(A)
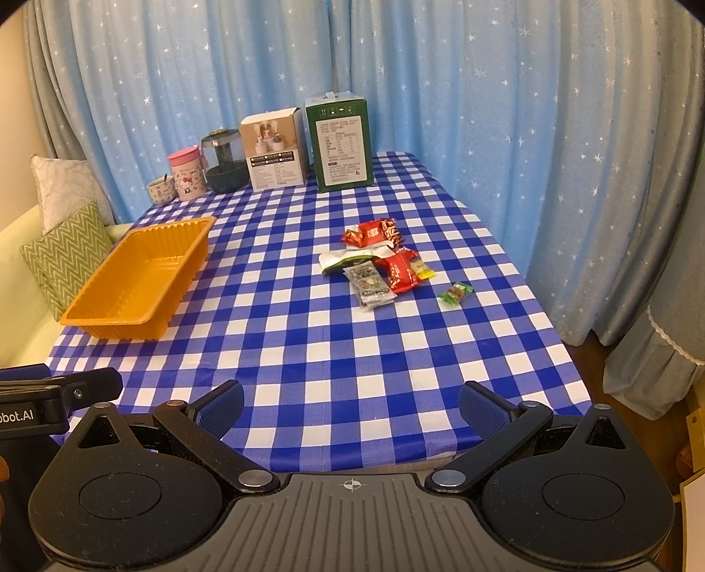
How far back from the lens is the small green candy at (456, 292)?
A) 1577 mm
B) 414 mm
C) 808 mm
B
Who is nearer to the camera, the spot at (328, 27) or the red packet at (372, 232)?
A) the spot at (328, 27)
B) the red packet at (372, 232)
B
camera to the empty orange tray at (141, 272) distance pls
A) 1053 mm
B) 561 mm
B
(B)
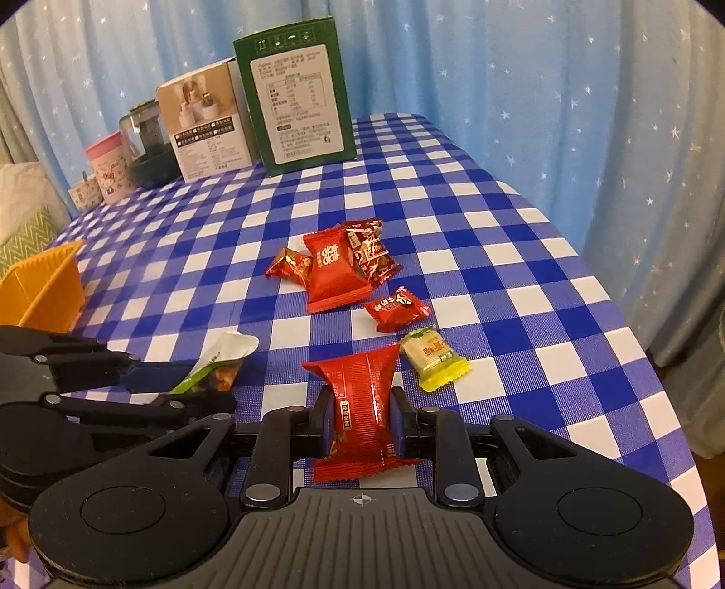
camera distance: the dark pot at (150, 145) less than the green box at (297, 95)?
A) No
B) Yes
A
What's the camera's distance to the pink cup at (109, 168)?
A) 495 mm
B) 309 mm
A
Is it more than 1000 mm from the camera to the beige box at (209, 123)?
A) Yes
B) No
B
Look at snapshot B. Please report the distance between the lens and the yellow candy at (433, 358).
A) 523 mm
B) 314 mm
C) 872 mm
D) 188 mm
D
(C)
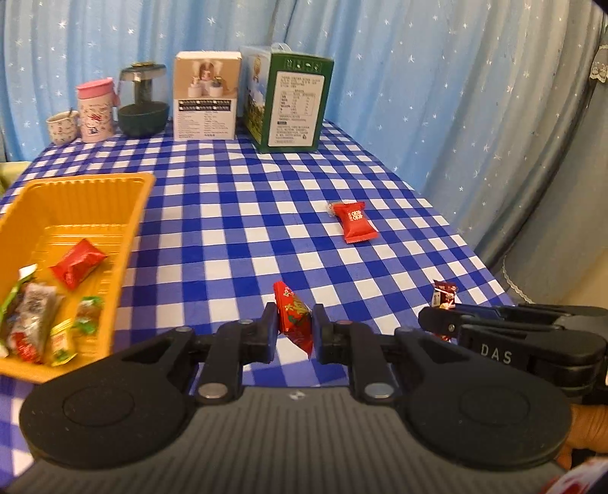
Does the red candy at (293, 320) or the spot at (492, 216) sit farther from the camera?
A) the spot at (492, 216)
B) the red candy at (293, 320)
A
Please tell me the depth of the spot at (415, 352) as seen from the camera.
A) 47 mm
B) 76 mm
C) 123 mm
B
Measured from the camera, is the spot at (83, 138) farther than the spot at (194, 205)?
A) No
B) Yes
B
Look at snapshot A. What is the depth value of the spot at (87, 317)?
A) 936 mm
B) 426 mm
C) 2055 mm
B
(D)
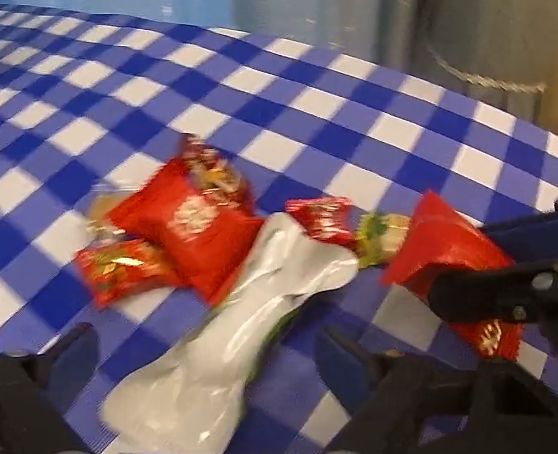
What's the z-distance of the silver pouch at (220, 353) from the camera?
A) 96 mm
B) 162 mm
B
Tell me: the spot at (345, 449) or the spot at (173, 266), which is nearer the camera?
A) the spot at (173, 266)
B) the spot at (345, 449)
B
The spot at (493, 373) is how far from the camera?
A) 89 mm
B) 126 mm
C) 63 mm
A
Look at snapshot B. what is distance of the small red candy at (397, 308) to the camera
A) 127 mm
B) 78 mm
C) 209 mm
C
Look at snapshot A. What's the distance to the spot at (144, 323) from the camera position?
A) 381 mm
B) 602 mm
A
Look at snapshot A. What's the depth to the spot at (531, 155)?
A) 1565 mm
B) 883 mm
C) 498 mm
B
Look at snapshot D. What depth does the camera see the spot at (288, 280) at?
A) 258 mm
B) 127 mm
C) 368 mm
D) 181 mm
D
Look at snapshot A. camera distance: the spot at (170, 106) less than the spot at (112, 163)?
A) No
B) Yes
B
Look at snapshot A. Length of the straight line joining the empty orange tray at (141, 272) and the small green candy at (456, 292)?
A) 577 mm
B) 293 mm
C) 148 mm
A
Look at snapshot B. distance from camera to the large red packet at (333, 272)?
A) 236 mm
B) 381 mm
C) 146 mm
A
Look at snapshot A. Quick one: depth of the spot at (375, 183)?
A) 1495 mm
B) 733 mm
B
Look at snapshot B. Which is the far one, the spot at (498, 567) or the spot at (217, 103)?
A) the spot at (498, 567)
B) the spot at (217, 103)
B
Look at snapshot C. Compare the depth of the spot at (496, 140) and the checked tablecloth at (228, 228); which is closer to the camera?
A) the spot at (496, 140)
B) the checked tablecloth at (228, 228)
B
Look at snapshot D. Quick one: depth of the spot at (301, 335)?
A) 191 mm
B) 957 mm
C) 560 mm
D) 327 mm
A
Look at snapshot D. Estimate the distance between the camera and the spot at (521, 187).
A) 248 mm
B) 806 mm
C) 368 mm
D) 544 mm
A
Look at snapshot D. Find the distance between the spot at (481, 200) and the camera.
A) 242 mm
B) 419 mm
A
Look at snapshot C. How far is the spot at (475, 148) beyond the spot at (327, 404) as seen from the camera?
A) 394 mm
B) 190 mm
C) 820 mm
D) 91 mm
C
